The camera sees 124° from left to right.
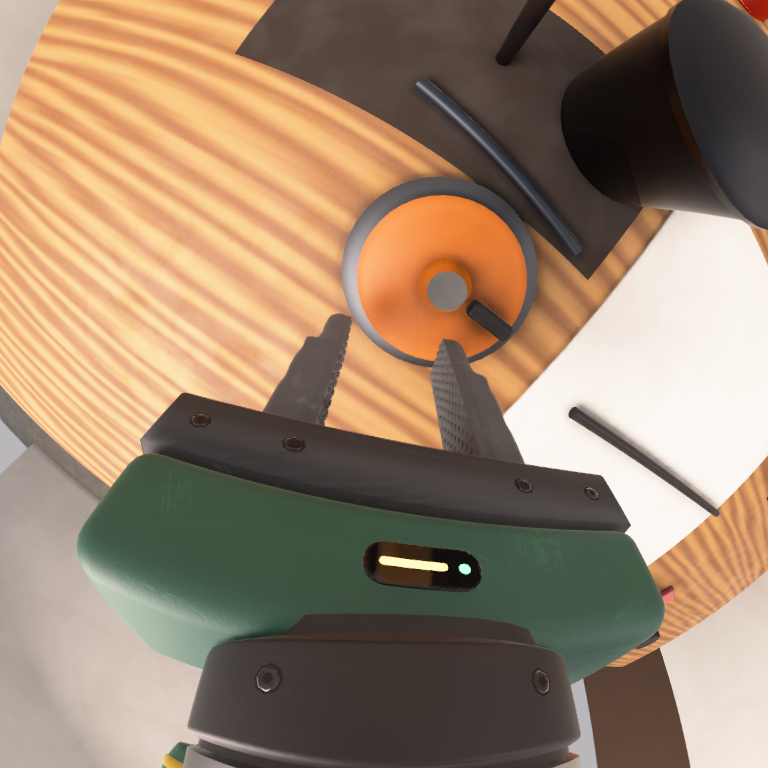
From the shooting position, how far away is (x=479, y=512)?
0.207 ft

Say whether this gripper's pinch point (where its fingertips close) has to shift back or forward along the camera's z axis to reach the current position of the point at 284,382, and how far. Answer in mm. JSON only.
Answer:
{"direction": "back", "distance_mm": 77}

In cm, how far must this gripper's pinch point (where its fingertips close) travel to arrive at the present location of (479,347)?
5.3

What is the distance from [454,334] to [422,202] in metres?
0.076

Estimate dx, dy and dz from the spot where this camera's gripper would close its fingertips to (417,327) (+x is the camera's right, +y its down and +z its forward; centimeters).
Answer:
(1.4, -1.3, 1.3)

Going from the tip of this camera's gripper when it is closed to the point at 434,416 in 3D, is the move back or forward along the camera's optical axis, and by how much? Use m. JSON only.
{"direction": "forward", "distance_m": 0.075}

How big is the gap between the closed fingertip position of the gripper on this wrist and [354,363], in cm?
6.5

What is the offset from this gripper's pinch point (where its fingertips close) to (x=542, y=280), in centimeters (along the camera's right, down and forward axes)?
(9.7, -4.7, 2.1)

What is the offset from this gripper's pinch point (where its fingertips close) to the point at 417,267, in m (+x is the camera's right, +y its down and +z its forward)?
(0.013, -0.043, -0.003)

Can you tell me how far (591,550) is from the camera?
57 mm

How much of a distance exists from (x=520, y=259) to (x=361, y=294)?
0.091 metres

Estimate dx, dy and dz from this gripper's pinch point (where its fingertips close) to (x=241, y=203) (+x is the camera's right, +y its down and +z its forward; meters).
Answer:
(-0.097, -0.098, 0.013)

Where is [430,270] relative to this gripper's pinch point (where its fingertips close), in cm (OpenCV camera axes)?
(1.9, -3.7, -1.5)

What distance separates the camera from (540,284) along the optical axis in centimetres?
20.7

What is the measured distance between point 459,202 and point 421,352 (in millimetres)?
87

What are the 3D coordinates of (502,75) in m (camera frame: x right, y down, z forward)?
(0.070, -0.183, 0.146)

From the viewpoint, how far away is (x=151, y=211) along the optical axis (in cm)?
20.0

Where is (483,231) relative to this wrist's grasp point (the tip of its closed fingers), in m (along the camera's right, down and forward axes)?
(0.048, -0.061, -0.015)

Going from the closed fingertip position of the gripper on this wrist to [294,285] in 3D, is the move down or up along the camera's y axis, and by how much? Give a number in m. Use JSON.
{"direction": "up", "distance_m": 0.046}

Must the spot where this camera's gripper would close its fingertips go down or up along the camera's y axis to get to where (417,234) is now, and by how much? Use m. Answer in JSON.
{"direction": "up", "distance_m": 0.059}
